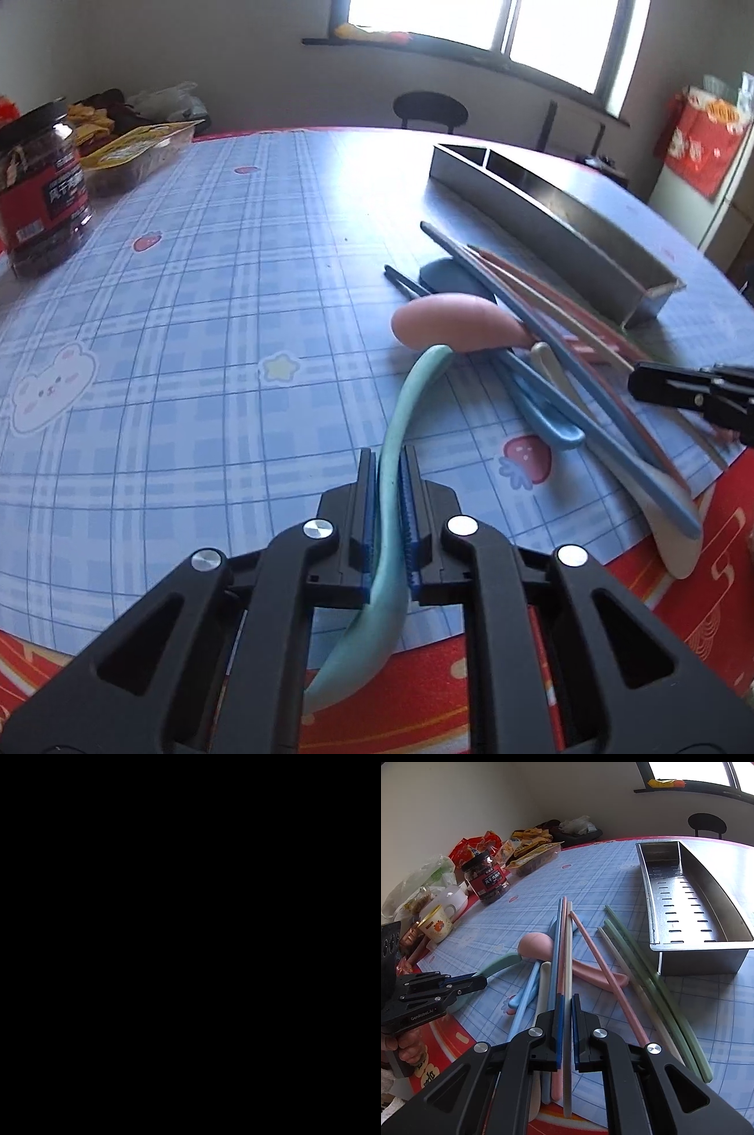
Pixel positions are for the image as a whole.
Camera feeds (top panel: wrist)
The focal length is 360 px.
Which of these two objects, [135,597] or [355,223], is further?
[355,223]

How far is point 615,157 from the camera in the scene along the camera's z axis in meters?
1.29

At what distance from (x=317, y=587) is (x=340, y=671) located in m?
0.03

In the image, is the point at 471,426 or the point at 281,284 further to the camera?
the point at 281,284

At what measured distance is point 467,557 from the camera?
73 mm

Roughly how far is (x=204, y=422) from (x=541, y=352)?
0.16 m

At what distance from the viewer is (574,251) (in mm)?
225

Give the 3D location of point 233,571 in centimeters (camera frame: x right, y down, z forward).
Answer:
(-3.4, 4.6, 7.0)

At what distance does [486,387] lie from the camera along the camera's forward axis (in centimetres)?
16.7

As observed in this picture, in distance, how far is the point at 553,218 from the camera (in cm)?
23.0

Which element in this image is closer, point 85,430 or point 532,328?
point 85,430

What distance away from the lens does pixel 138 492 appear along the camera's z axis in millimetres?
113

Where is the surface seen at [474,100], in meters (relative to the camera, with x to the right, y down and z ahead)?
(0.373, -1.067, 1.042)

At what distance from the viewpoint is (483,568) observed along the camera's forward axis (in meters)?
0.07

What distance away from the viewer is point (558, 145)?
1.23 meters

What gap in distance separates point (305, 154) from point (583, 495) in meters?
0.44
